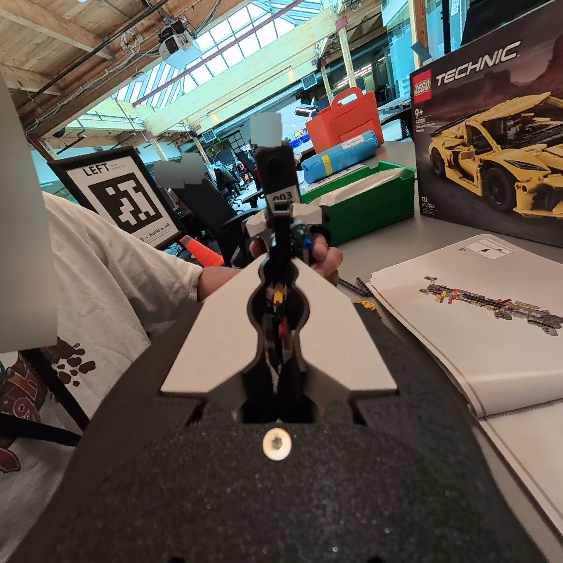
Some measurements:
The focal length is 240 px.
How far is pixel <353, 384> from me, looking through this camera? 6.5 centimeters
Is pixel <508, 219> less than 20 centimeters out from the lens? No
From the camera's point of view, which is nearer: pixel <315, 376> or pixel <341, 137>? Pixel <315, 376>
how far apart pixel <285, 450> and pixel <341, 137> 150.4 centimeters
